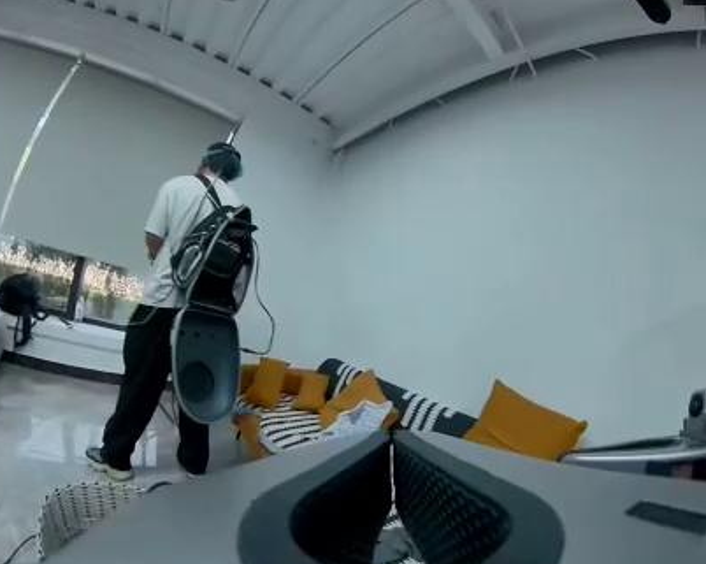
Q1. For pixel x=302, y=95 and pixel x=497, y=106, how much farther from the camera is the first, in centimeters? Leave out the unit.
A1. 96

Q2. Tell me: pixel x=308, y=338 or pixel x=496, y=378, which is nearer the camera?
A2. pixel x=496, y=378

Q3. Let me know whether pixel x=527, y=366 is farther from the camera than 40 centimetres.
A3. Yes

